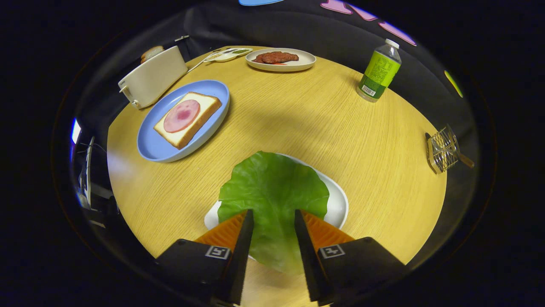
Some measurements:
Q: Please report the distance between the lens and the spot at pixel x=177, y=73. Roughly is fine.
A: roughly 0.28 metres
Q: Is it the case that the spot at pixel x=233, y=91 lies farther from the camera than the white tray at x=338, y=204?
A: yes
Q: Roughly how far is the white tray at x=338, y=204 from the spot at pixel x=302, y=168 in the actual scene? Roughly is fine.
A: roughly 0.07 metres
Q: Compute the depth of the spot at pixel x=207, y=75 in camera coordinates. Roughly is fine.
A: roughly 0.30 metres
